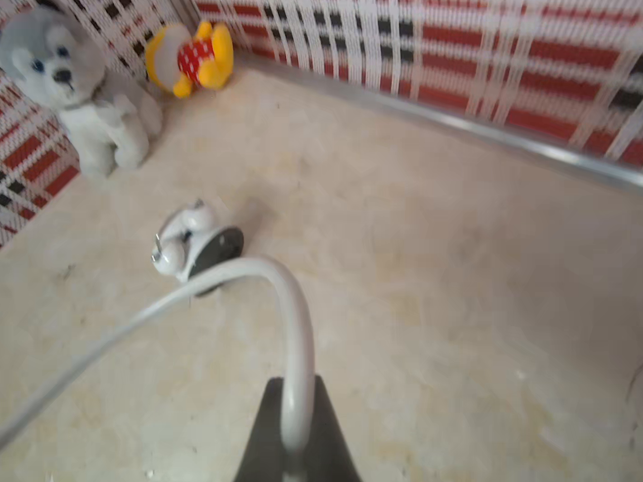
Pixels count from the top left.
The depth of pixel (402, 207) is 345 millimeters.
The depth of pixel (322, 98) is 460 millimeters.
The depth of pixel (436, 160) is 363 millimeters.
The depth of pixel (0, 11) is 406 millimeters.
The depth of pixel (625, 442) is 228 millimeters.
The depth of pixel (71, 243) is 448 millimeters.
